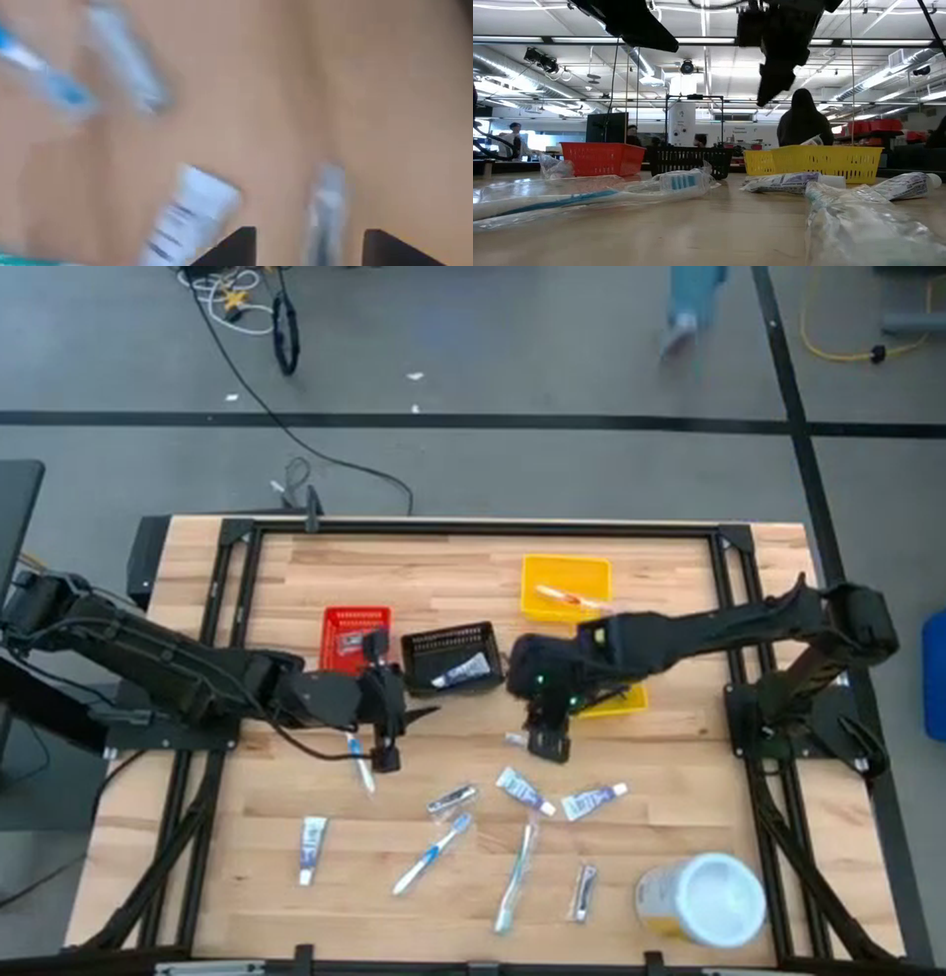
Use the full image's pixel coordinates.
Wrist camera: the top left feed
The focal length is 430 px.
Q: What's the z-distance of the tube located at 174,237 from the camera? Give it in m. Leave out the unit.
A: 0.220
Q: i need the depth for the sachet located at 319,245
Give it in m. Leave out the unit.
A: 0.210
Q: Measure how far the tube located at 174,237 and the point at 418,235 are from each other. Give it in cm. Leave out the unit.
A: 12.2
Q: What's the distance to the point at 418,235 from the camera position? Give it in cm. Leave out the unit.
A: 20.1
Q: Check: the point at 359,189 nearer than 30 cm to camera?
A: yep
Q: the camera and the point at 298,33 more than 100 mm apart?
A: yep
